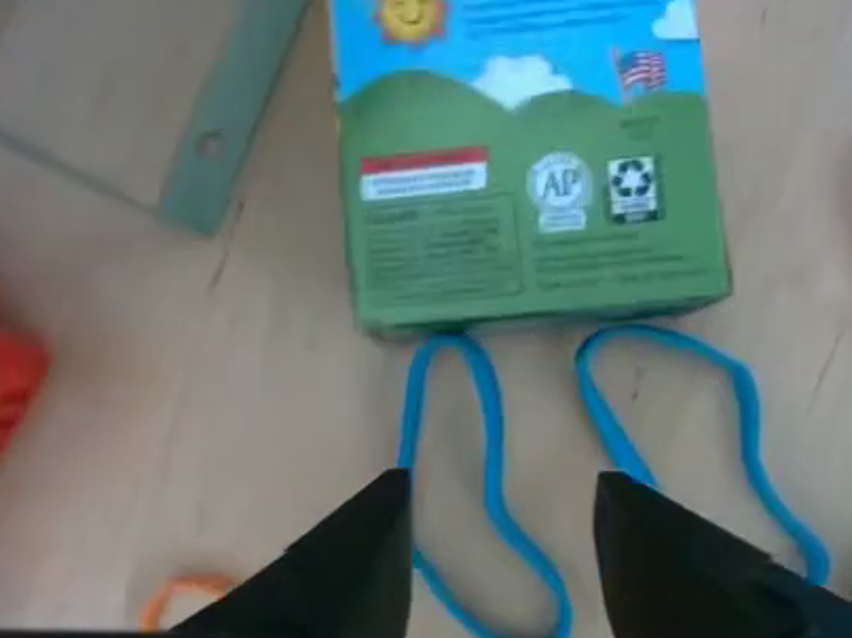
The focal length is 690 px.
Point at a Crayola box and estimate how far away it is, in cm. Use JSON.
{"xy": [529, 170], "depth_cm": 13.2}
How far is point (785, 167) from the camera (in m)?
0.16
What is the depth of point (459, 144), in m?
0.13
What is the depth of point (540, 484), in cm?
15.6
